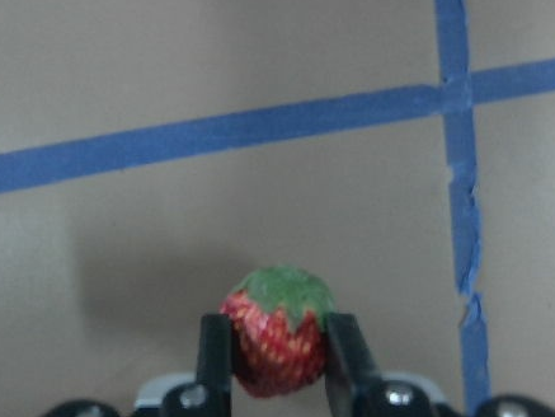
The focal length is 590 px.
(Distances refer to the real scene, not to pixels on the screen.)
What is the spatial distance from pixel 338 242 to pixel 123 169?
6.6cm

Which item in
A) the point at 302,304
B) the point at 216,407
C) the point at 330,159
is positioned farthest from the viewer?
the point at 330,159

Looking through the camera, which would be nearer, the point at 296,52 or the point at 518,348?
the point at 296,52

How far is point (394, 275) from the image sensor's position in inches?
7.28

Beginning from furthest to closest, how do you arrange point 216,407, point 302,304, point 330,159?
point 330,159 > point 302,304 > point 216,407

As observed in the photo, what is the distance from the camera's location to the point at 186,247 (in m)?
0.166

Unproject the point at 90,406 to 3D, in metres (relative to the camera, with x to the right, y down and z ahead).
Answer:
(-0.035, 0.037, 0.109)

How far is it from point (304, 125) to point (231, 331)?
0.061m

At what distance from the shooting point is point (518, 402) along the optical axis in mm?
112

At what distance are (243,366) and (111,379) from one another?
0.144 ft

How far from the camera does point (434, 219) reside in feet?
0.609

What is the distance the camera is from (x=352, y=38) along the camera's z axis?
16.9 centimetres

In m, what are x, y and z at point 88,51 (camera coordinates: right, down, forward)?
(-0.049, -0.041, 0.151)

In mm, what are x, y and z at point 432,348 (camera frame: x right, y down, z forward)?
(49, 45, 193)

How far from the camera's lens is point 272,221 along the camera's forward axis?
0.172m

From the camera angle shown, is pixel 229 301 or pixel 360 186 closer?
pixel 229 301

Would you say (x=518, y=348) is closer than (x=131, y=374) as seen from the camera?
No

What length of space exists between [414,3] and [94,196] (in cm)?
10.5

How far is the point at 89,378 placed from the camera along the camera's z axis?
0.165m

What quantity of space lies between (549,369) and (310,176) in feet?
0.360

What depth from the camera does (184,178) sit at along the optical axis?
163 millimetres

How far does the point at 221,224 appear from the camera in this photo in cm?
16.8

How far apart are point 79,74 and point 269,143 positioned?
54 millimetres
